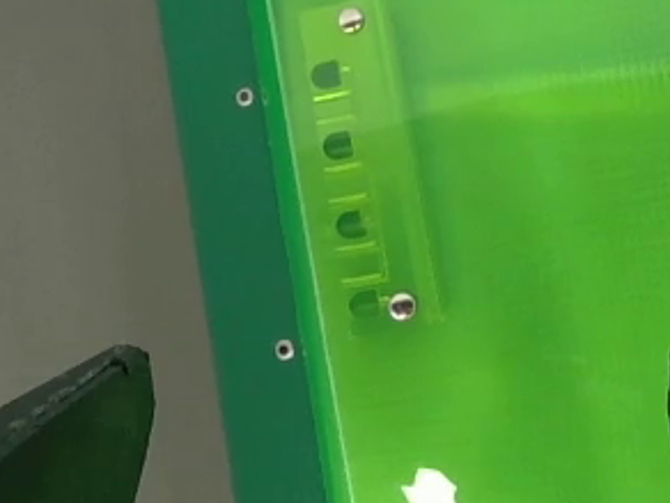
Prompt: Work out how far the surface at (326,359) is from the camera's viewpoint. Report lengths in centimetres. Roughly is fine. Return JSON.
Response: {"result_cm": 27}

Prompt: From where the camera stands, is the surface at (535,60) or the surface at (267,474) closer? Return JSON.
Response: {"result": "surface at (535,60)"}

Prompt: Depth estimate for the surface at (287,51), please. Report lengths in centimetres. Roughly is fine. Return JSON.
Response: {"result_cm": 28}

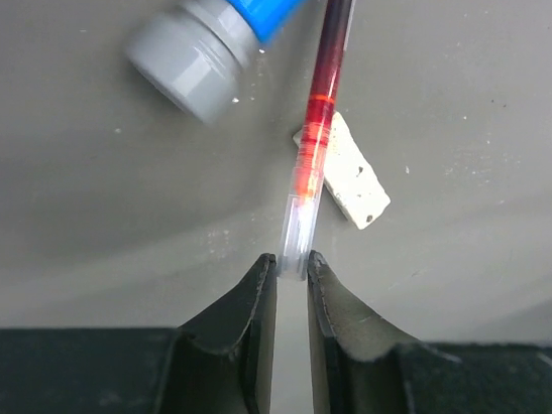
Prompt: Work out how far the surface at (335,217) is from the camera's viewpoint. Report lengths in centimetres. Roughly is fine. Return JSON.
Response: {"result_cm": 19}

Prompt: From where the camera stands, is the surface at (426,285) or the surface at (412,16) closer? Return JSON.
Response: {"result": "surface at (412,16)"}

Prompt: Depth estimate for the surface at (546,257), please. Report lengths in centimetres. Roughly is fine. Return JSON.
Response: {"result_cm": 26}

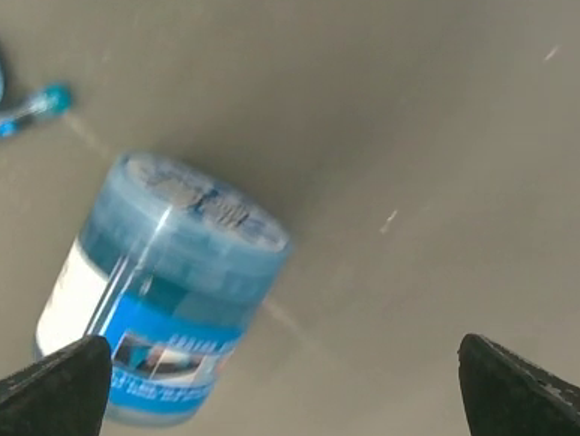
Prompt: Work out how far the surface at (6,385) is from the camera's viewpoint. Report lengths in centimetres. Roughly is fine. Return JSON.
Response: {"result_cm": 10}

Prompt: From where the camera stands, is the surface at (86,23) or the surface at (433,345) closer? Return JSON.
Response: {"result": "surface at (86,23)"}

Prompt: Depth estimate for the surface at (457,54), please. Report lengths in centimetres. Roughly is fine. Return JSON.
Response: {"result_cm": 22}

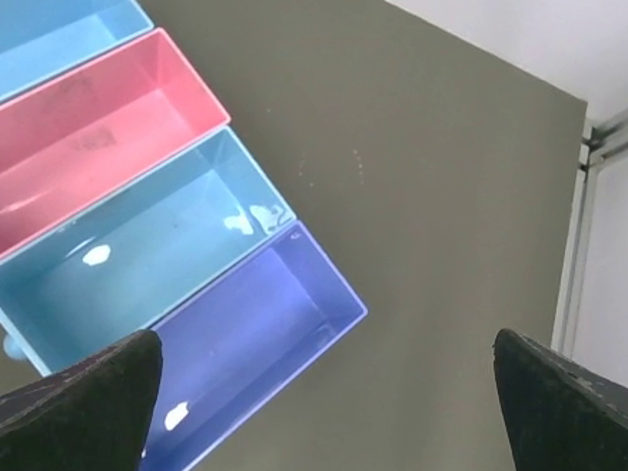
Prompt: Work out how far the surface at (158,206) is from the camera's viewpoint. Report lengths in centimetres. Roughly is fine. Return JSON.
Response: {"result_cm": 40}

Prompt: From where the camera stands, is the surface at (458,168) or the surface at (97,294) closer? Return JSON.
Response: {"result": "surface at (97,294)"}

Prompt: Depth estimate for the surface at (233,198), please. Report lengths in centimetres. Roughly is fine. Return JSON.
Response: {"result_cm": 41}

